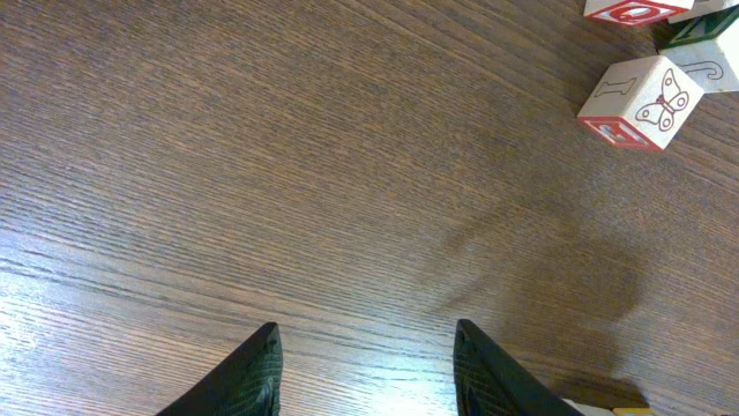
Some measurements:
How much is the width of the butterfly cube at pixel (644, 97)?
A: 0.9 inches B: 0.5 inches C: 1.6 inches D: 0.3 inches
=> C
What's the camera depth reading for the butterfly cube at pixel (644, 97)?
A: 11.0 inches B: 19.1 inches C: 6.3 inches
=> C
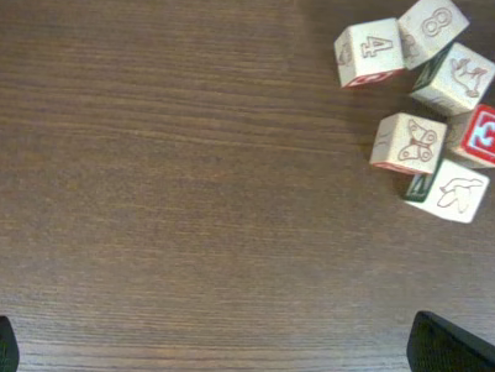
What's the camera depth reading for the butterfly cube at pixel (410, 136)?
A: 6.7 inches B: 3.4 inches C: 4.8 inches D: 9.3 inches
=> D
